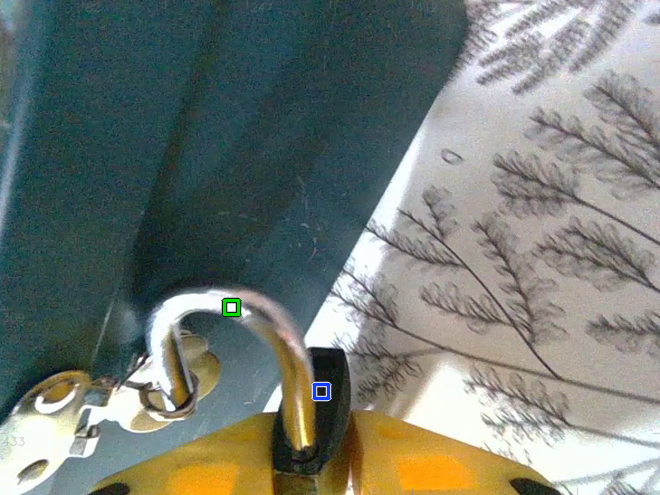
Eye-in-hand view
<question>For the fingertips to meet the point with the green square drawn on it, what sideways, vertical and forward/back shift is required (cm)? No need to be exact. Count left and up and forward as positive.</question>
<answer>1, 4, -1</answer>
